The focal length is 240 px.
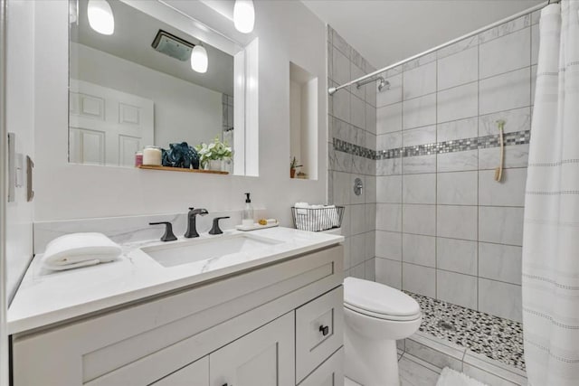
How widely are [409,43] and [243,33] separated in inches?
61.4

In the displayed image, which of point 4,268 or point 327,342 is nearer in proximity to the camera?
point 4,268

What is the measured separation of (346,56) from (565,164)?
1631 mm

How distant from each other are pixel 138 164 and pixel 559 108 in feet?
6.20

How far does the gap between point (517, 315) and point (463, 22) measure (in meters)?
2.23

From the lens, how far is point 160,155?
3.32ft

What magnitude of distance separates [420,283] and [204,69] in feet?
8.03

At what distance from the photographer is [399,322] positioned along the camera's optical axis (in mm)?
1200

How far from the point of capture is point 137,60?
1.05 m

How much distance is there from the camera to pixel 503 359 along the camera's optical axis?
1.39 m

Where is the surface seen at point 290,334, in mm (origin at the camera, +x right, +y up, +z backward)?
(4, -459, -781)

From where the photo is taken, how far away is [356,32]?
1.95m

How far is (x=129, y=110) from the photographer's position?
101 centimetres

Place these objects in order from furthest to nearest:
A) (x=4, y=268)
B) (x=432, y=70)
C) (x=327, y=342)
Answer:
(x=432, y=70) > (x=327, y=342) > (x=4, y=268)

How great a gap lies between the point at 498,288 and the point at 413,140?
54.3 inches

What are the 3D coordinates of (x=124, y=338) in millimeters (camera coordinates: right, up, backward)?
(-316, -279, -463)

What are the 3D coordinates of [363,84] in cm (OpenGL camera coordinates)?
(65, 96, -213)

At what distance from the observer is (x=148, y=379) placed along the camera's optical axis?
50 centimetres

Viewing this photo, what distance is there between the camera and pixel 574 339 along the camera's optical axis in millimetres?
1003

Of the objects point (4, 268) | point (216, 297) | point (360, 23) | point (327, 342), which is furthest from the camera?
point (360, 23)

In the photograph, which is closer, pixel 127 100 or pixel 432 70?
pixel 127 100

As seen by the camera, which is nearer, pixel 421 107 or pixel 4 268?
pixel 4 268

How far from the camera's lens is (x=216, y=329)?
0.60 metres
